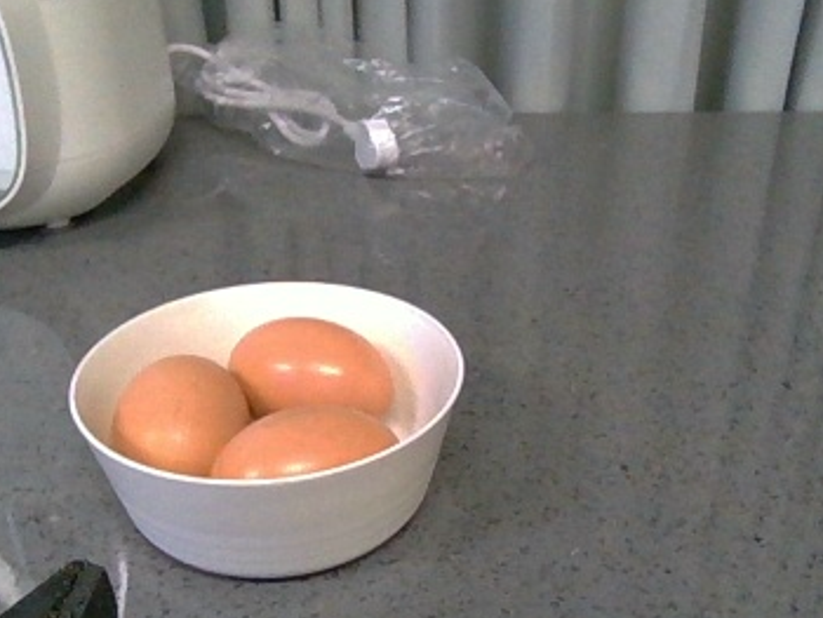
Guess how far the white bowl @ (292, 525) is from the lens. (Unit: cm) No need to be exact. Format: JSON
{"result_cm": 25}
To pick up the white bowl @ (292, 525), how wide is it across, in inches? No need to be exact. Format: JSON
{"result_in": 4}
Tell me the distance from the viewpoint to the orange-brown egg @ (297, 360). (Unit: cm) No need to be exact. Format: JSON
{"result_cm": 30}
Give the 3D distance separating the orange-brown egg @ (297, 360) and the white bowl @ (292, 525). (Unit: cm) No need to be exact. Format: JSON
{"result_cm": 7}
